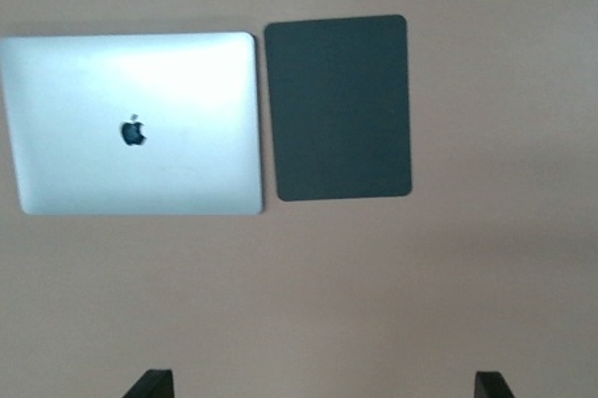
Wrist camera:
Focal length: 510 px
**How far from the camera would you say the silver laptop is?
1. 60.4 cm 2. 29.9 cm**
1

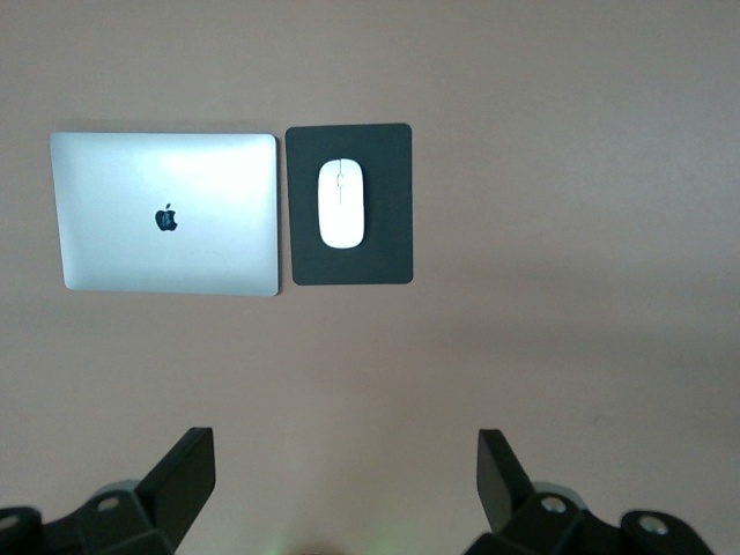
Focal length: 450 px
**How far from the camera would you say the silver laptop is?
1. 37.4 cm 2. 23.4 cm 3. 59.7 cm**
3

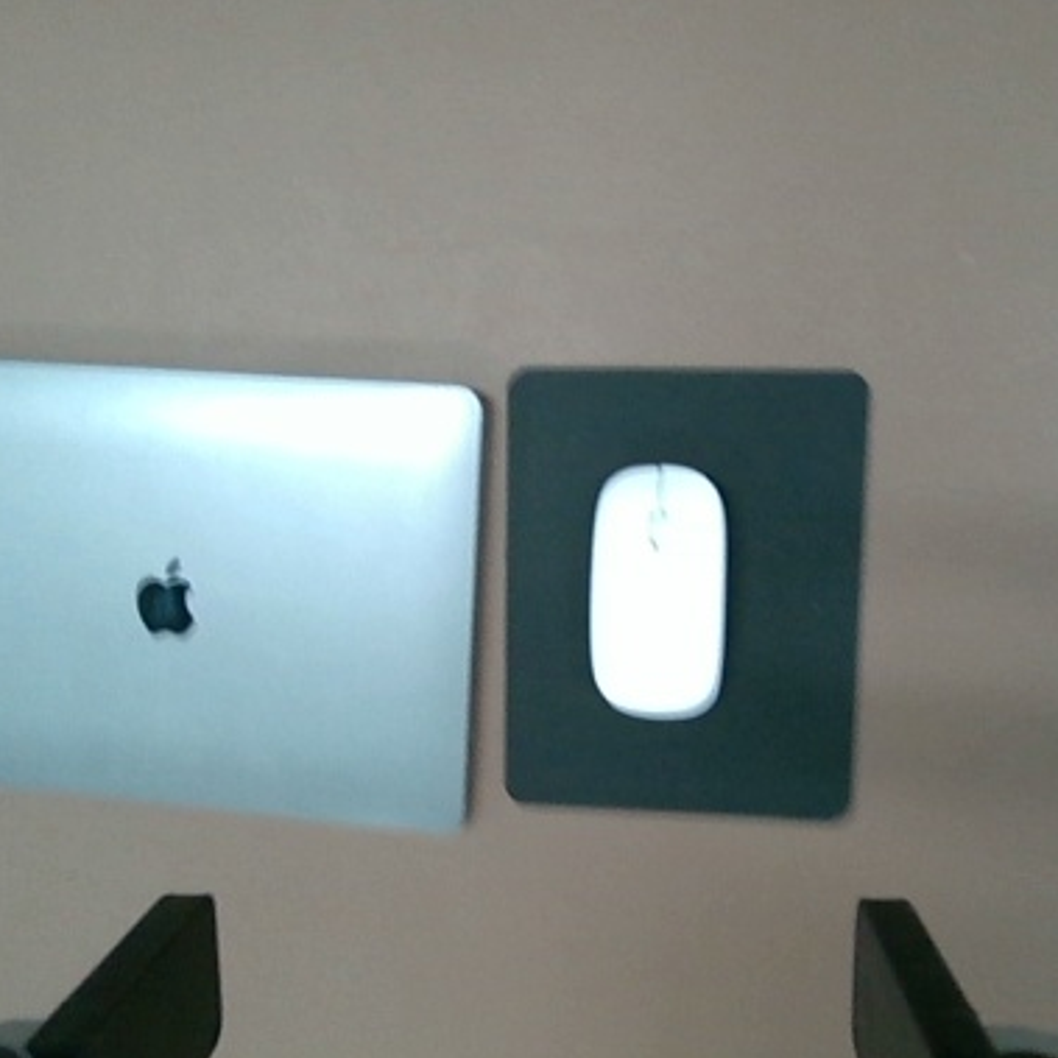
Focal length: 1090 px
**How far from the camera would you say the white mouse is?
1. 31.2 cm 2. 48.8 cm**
2

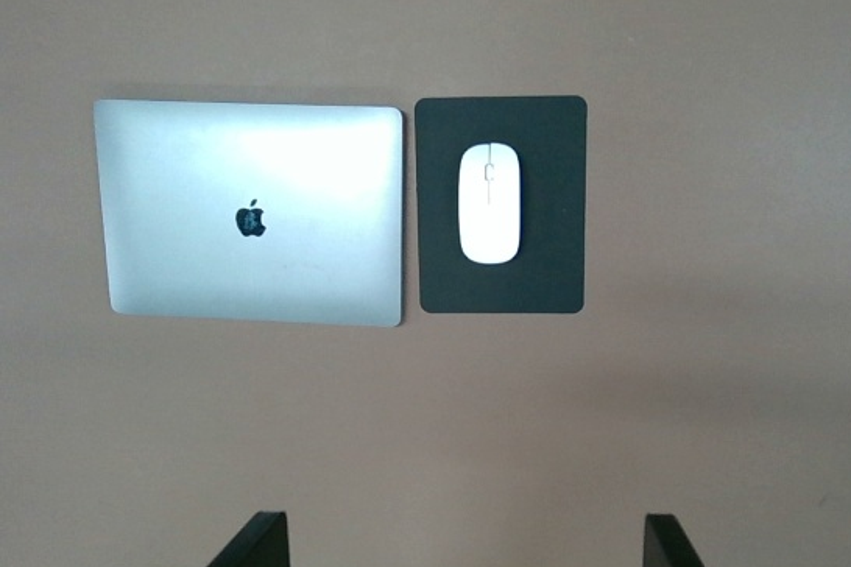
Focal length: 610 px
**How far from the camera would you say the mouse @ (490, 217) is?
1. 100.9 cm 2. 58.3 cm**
2

